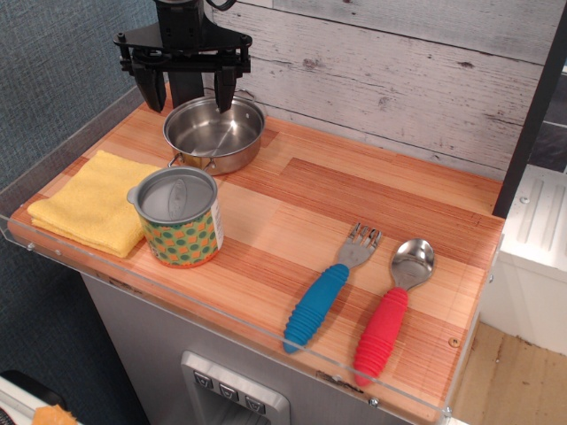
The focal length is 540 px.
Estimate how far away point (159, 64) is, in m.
0.42
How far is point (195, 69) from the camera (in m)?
0.43
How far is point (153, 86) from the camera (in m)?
0.43
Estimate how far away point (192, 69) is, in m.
0.43
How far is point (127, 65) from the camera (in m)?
0.42
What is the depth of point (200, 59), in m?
0.43
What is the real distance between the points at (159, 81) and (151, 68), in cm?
3.5
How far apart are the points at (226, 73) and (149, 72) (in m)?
0.06
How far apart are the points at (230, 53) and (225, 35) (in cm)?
1.4
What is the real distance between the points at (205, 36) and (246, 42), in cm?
3.2
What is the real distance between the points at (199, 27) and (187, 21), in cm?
1.3
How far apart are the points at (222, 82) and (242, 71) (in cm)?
1.9
